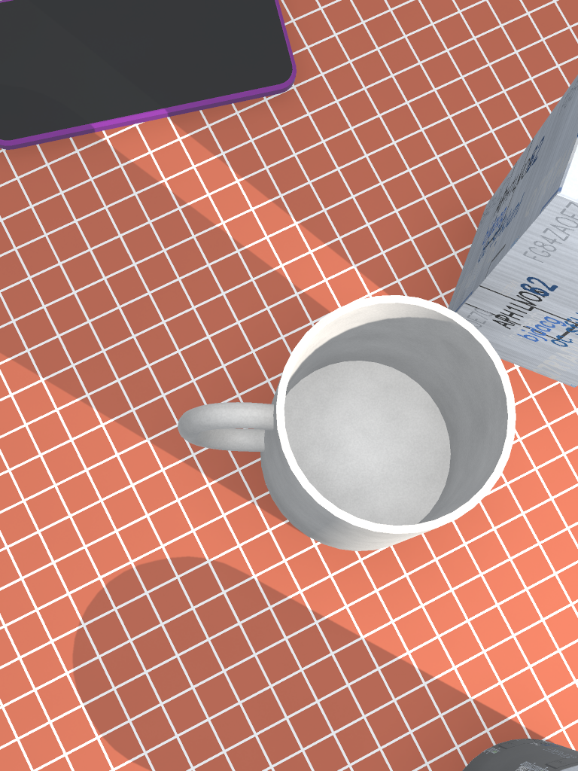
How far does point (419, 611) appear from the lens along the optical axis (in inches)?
22.60

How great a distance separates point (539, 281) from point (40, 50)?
0.269 metres

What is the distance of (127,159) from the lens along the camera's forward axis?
1.976ft

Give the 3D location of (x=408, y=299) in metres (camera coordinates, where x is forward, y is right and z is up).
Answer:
(0.483, 0.045, 0.032)

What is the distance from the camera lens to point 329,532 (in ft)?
1.719

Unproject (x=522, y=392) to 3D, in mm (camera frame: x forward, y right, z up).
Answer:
(596, 109, -3)

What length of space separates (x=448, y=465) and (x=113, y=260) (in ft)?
0.593

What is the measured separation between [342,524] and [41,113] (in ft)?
0.826

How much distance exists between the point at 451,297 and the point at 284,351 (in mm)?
83

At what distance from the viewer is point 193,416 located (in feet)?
1.626

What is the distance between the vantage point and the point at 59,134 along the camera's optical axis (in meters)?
0.595

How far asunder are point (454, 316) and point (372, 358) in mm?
103

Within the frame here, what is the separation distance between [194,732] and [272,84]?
0.979 feet

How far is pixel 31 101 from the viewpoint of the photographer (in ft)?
1.953

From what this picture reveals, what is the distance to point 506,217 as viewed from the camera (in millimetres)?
510

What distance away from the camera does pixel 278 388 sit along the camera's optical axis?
0.473 m

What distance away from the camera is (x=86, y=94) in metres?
0.598

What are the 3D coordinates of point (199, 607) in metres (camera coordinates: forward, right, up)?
(0.567, -0.039, -0.098)
